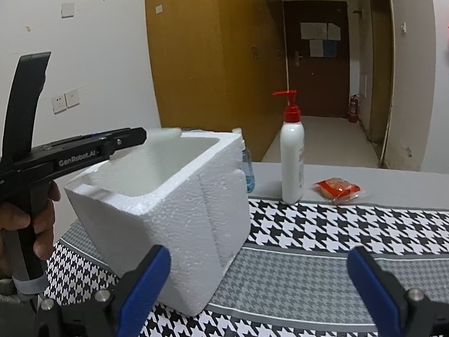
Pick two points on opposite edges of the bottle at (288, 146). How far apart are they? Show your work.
Real size ≈ 3.9 cm
Opposite edges: (280, 147), (303, 145)
Size in pixels = √((303 − 280)² + (147 − 145)²) = 23 px
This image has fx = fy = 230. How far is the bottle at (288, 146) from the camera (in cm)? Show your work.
Distance from the camera = focal length × real size ÷ size in pixels = 230 × 3.9 ÷ 23 = 39.0 cm
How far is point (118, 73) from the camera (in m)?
1.104
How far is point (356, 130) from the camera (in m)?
3.070
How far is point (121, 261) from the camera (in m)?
0.222
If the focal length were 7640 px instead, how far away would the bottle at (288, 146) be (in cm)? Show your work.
Distance from the camera = focal length × real size ÷ size in pixels = 7640 × 3.9 ÷ 23 = 1295.5 cm
